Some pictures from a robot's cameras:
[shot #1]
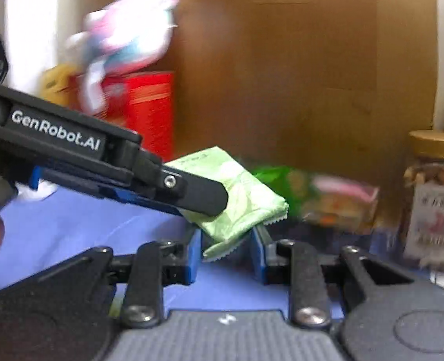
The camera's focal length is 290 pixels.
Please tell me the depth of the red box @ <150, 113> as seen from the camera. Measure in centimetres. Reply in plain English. It's 44cm away.
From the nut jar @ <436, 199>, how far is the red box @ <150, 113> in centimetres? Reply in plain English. Close to 41cm.
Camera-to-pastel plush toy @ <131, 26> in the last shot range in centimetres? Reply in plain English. The pastel plush toy @ <131, 26> in the last shot sits about 37cm away.
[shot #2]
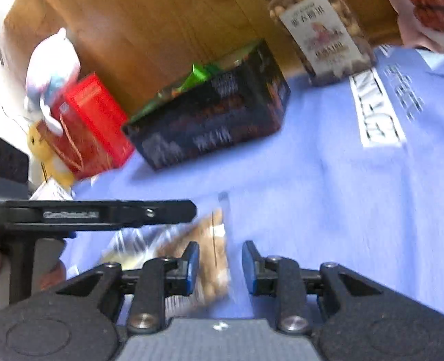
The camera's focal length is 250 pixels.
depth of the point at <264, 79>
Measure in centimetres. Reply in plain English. About 25cm from the camera.
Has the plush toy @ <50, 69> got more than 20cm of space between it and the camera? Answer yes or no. yes
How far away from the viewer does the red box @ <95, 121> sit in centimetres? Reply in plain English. The red box @ <95, 121> sits about 45cm away.
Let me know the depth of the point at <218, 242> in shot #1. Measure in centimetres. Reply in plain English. Roughly 14cm from the viewpoint.
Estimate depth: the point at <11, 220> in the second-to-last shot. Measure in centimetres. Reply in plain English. 36cm.
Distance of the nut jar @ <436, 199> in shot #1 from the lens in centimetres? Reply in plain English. The camera is 24cm from the nut jar @ <436, 199> in shot #1.
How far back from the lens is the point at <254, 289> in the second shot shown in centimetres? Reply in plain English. I'd say 9cm.
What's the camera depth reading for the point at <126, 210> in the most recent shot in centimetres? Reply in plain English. That's 15cm.
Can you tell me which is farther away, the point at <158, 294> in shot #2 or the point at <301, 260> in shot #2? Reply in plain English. Looks like the point at <301, 260> in shot #2.
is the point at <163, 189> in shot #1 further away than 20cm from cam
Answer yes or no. no
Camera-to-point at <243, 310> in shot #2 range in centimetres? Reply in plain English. 13cm.
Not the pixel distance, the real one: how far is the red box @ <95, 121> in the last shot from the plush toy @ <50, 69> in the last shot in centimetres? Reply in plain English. 15cm or so.
